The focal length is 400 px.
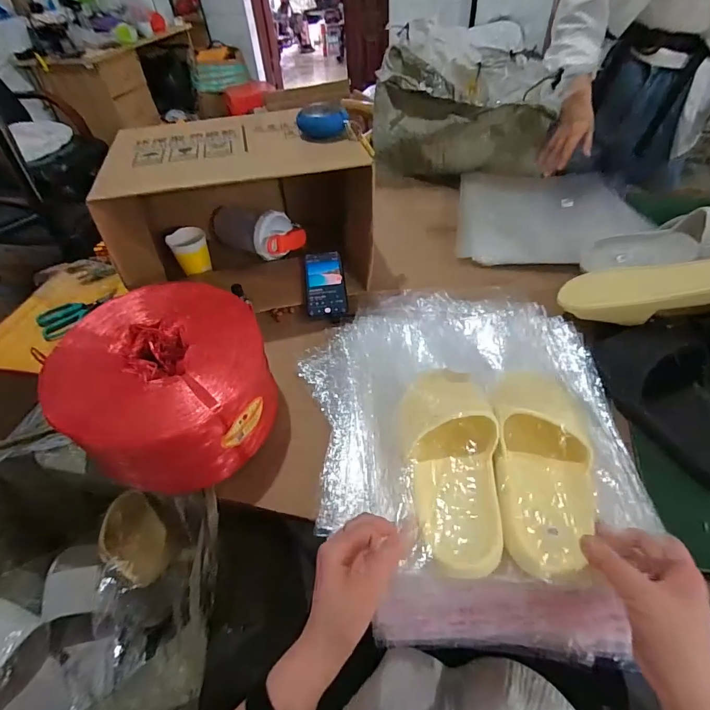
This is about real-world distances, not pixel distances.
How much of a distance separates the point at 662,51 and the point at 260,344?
3.477 feet

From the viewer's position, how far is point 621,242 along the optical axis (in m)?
0.679

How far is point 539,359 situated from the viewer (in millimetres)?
588

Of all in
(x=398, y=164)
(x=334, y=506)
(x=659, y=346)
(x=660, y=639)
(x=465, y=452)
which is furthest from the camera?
(x=398, y=164)

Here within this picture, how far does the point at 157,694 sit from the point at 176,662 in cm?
3.4

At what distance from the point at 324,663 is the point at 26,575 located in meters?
0.586

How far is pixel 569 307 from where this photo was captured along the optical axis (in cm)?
65.2

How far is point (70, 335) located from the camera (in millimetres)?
536

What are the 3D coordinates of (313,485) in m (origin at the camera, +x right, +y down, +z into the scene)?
(-0.054, 0.166, 0.508)

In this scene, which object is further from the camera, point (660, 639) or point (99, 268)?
point (99, 268)

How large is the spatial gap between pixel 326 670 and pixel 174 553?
0.365 metres

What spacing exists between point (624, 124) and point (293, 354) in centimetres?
100.1

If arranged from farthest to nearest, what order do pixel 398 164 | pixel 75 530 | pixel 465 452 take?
1. pixel 398 164
2. pixel 75 530
3. pixel 465 452

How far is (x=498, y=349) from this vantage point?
1.990ft

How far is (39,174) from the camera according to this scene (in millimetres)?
2085

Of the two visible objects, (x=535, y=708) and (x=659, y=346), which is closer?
(x=535, y=708)

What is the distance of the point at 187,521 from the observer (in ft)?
1.673

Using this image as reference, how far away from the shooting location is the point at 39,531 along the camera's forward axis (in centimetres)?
72.0

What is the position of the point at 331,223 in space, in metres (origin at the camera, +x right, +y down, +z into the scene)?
(-0.053, -0.296, 0.894)

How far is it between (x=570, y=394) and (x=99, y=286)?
94.0cm

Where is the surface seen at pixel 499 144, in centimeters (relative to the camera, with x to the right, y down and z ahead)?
(37.9, -55.3, 104.4)

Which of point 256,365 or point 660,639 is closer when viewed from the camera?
point 660,639

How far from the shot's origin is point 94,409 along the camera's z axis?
0.495 metres
